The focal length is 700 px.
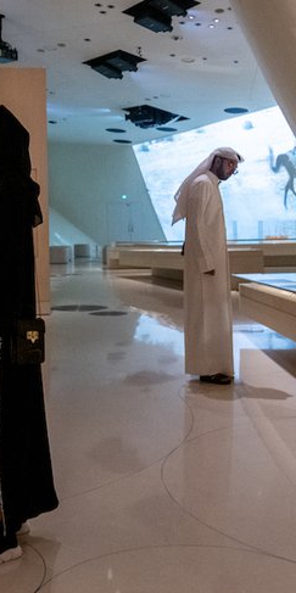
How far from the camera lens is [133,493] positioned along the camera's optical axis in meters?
2.85

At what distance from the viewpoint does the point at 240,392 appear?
15.4 feet

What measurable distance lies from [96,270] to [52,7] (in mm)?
9757

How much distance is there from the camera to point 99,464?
3220 millimetres

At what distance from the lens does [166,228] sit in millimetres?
31322

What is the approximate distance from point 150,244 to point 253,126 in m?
6.58

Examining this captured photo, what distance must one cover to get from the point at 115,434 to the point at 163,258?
36.2 ft

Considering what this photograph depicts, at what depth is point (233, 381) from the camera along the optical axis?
16.4 ft

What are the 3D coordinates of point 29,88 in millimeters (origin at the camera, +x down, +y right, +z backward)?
(-3142, -1777, -10185)

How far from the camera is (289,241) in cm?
1407

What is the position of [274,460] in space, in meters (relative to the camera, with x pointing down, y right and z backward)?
(0.73, 0.57, -3.26)

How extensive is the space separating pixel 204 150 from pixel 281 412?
2230cm

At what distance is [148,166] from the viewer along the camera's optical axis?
30.7 meters

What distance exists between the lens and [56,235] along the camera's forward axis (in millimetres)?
30831

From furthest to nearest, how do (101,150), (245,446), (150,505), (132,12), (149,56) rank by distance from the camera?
(101,150), (149,56), (132,12), (245,446), (150,505)

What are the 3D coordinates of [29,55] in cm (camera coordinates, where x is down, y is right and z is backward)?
(-576, -281, -1607)

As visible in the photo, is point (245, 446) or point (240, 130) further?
point (240, 130)

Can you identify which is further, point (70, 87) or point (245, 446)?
point (70, 87)

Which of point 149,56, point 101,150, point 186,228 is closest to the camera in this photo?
point 186,228

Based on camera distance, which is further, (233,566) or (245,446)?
(245,446)

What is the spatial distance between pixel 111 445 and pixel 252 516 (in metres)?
1.05

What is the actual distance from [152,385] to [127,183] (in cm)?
2692

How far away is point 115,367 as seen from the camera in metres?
5.58
